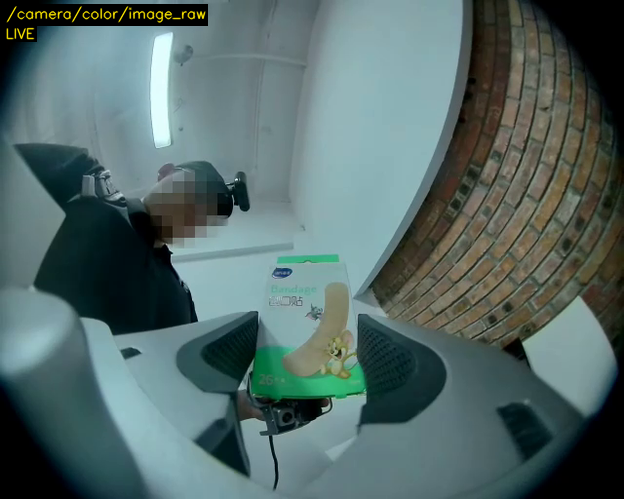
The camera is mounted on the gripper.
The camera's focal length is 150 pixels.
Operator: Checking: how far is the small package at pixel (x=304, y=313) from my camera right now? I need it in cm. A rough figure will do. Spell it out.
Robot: Ten centimetres
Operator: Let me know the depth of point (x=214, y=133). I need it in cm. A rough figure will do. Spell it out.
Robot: One hundred thirty-three centimetres
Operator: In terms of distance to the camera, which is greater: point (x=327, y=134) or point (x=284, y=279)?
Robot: Point (x=327, y=134)
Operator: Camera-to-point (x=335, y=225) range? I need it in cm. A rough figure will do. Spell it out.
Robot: One hundred three centimetres
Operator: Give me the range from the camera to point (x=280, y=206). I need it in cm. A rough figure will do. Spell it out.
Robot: One hundred ninety-seven centimetres
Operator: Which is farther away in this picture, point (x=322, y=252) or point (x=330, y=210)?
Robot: Point (x=322, y=252)
